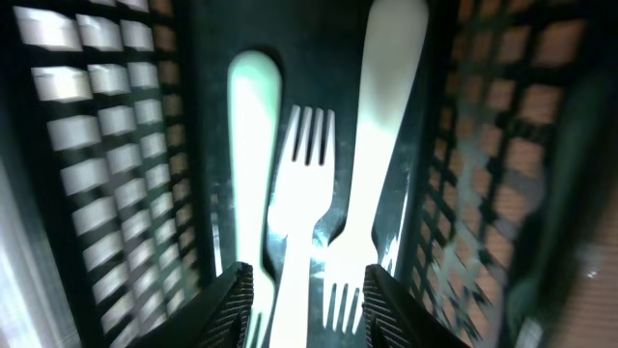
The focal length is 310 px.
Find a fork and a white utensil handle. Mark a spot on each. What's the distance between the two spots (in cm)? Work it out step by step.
Fork: at (305, 180), depth ≈ 14.8 cm
White utensil handle: at (254, 77), depth ≈ 13.0 cm
Gap in the image plane ≈ 4.8 cm
Depth gap = 14.8 - 13.0 = 1.8 cm
Total distance = √(gap in the image plane² + depth gap²) = √(4.8² + 1.8²) = 5.1 cm
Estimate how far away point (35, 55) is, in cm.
7.0
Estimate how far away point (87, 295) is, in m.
0.090
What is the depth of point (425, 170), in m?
0.138
